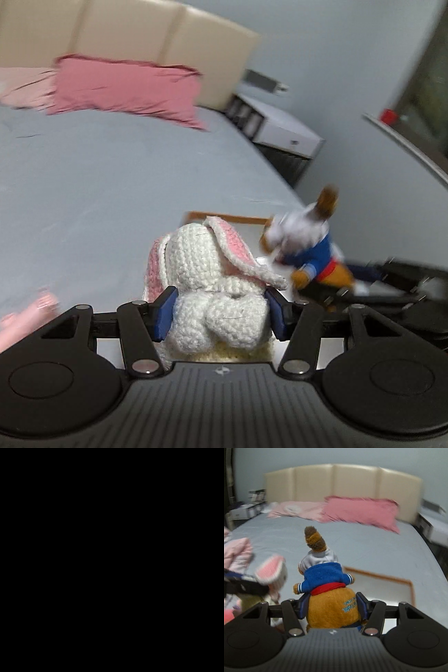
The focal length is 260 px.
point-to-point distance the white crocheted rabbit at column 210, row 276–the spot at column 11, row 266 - 0.41 m
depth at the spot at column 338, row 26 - 1.23 m
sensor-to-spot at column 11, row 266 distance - 0.33 m
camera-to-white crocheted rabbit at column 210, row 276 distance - 0.14 m
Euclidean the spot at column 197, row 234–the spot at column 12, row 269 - 0.39 m
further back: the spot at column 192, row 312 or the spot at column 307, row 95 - the spot at column 307, row 95
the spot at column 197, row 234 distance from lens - 0.15 m
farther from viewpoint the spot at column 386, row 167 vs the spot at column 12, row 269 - the spot at column 386, row 167
